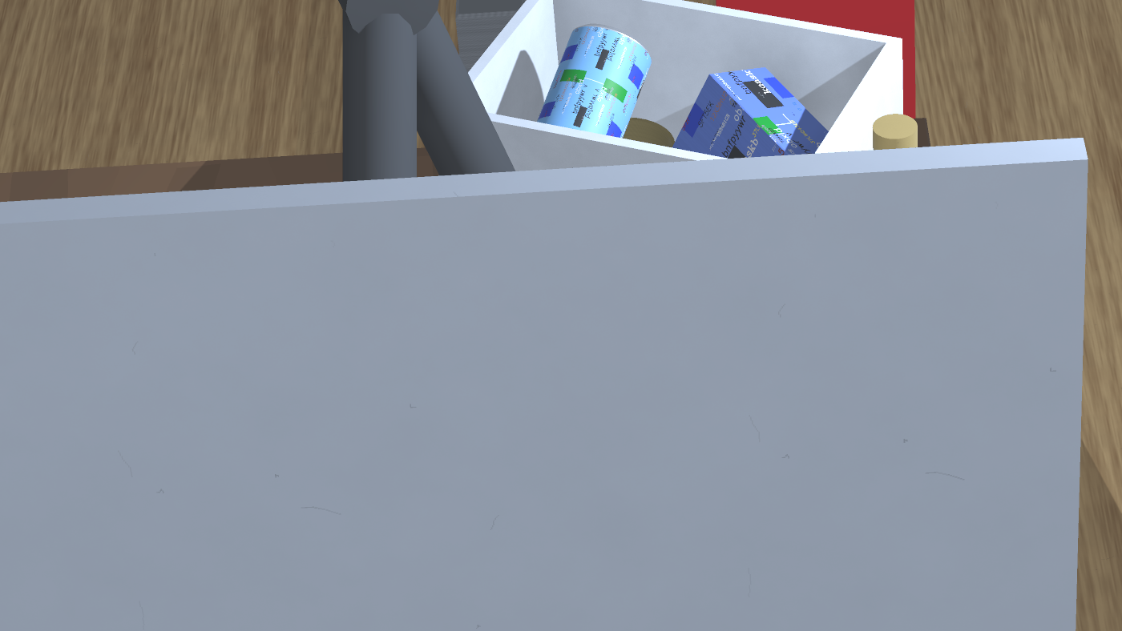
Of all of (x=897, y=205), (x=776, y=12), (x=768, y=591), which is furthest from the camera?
(x=776, y=12)

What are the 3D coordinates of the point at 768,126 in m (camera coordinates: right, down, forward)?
(0.158, -0.143, 2.591)

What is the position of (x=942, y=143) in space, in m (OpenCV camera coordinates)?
(0.476, -0.214, 4.250)

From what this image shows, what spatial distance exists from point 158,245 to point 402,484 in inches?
8.09

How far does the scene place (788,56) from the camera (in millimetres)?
2653

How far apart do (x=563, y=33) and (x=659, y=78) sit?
0.283 ft

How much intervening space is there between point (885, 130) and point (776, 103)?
34.6 centimetres

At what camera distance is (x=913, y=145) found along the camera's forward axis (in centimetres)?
228.3

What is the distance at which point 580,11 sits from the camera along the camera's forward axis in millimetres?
2713

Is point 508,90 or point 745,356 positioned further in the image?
point 508,90

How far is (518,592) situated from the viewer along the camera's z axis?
193.8 cm

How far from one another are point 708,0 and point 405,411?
108.37 inches

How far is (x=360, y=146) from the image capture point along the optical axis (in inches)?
91.16

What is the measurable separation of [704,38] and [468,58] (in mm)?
1431

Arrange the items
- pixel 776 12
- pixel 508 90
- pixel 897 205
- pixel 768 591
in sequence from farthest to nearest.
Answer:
pixel 776 12, pixel 508 90, pixel 768 591, pixel 897 205

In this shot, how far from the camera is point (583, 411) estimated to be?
185.8 cm

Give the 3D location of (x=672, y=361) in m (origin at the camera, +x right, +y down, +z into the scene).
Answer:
(0.060, 0.025, 1.837)

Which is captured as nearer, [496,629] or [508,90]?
[496,629]

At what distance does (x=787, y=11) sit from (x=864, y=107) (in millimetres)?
1371

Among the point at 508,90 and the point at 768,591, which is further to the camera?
the point at 508,90

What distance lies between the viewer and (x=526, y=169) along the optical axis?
101.36 inches

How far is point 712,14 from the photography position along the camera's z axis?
8.726ft

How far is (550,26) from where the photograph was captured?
272.5 centimetres
